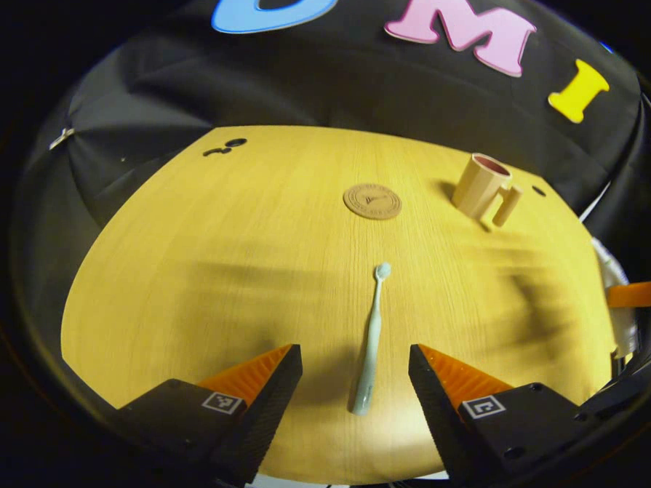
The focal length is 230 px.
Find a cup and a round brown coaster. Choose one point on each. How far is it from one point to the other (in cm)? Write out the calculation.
Cup: pixel (483, 187), depth ≈ 32.3 cm
Round brown coaster: pixel (372, 201), depth ≈ 34.2 cm
Difference in the image plane ≈ 17.9 cm
Depth difference = 34.2 - 32.3 = 1.9 cm
Total distance = sqrt(difference in the image plane^2 + depth difference^2) = sqrt(17.9^2 + 1.9^2) = 18.0 cm
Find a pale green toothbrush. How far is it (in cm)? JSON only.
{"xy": [372, 348], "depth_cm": 18.8}
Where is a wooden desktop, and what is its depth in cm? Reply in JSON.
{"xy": [201, 270], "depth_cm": 20.9}
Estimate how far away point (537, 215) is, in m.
0.436
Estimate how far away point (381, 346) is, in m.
0.194
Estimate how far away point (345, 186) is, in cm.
36.3
